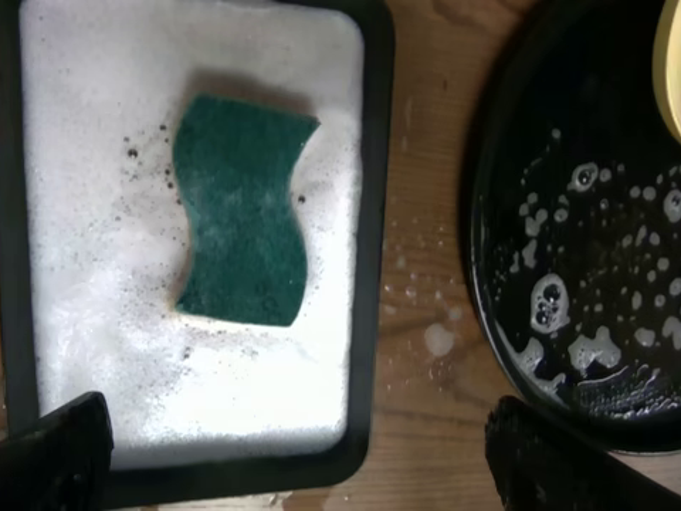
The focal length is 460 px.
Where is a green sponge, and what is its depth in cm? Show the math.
Location: (243, 210)
Edges: (232, 319), (247, 103)
Size in pixels = sqrt((247 - 232)**2 + (319 - 103)**2) = 217 px
Physical size ~ 11.1 cm
Distance = focal length * physical size / size in pixels = 460 * 11.1 / 217 = 23.5 cm
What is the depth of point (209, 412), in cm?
26.5
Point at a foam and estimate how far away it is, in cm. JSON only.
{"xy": [98, 169], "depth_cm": 23.3}
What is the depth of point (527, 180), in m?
0.29
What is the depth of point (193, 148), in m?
0.23
